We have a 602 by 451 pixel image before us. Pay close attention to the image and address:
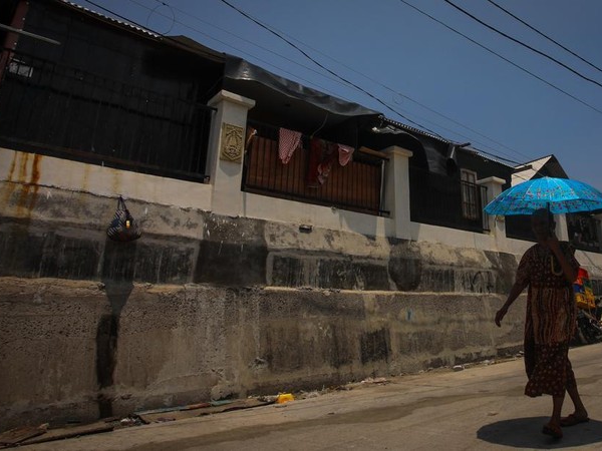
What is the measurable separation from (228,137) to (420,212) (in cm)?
505

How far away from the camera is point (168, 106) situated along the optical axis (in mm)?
7019

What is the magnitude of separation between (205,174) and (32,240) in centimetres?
244

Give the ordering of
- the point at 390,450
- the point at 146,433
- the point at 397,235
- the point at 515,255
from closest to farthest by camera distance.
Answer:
the point at 390,450 < the point at 146,433 < the point at 397,235 < the point at 515,255

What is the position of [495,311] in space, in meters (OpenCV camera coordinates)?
(4.48, 1.97, 9.30)

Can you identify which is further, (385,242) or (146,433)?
(385,242)

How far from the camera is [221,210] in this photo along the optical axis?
638cm

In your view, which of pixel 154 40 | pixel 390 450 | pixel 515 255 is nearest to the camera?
pixel 390 450

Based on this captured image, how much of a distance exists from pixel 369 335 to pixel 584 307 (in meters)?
7.91

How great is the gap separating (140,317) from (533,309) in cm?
446

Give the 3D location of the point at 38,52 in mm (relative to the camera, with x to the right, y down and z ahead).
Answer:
(-3810, -2523, 6231)

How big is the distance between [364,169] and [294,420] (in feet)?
18.0

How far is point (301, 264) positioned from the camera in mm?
6891

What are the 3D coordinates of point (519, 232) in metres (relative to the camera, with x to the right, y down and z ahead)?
(6.57, 0.19, 12.11)

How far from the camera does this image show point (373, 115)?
8.15 meters

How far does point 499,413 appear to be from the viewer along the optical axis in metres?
3.92

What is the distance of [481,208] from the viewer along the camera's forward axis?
35.6ft

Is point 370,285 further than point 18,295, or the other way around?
point 370,285

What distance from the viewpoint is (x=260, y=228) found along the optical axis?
6.65 meters

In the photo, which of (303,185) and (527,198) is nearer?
(527,198)

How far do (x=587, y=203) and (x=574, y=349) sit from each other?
697 cm

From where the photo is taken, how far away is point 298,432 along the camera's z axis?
13.0 feet

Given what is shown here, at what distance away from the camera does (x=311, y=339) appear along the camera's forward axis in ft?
21.8
